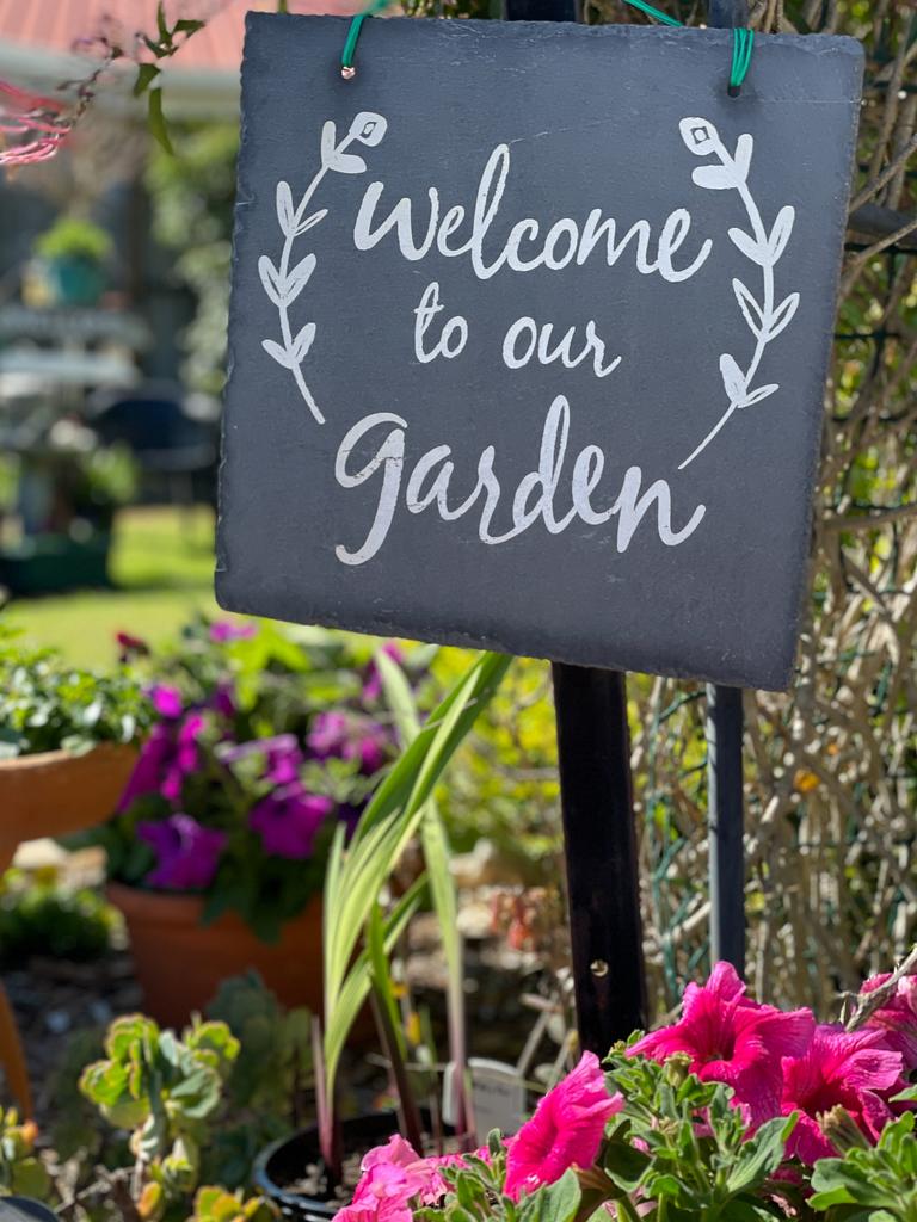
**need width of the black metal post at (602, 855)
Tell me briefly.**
Close to 28 mm.

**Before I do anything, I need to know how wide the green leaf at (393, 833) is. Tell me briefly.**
Maybe 23 mm.

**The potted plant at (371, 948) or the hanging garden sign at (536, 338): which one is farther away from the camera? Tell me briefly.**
The potted plant.

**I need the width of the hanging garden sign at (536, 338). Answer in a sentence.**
I'd estimate 250 mm.

